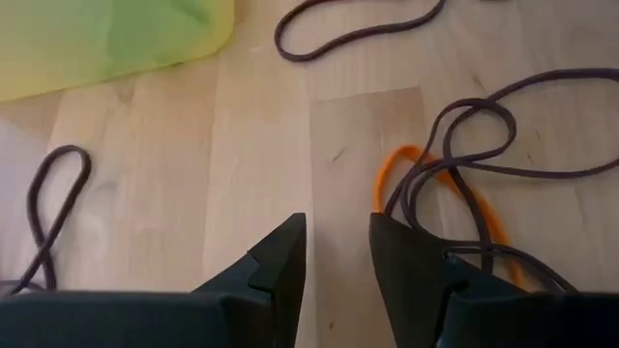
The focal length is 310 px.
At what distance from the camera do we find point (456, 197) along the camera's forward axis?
0.114 m

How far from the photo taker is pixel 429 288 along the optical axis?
0.066m

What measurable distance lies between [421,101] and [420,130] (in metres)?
0.013

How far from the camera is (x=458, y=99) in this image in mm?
126

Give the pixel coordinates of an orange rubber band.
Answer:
(440, 193)

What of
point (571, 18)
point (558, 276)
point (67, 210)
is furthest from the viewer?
point (67, 210)

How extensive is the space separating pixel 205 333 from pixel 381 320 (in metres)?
0.086

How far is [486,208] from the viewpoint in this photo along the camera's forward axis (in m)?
0.110

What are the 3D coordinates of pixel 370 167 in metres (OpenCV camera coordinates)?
(0.023, -0.004, 0.125)

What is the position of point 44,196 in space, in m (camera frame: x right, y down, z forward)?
(-0.134, 0.010, 0.155)

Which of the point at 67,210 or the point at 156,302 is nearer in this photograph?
the point at 156,302

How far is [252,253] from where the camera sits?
0.243 feet

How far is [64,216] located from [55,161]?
0.032 meters

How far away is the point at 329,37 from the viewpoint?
0.148 m

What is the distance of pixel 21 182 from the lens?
16.0cm

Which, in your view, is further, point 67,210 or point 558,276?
point 67,210

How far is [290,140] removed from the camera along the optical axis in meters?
0.136

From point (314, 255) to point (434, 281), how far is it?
0.060 meters
